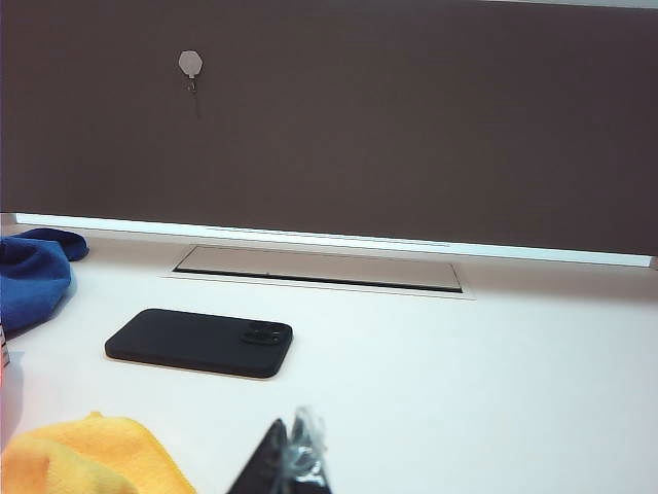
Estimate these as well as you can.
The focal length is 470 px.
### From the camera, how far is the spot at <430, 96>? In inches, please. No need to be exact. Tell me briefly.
I'd estimate 25 in.

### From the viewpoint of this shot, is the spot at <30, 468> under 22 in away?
Yes

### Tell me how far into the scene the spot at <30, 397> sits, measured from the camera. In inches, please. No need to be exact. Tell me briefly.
Somewhere near 15 in.

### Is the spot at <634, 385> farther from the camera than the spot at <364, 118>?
No

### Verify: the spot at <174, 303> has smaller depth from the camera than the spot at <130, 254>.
Yes

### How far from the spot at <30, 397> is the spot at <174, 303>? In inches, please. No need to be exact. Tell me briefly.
Looks like 7 in.

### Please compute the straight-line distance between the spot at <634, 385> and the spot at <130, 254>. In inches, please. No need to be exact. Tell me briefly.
24 in or so.

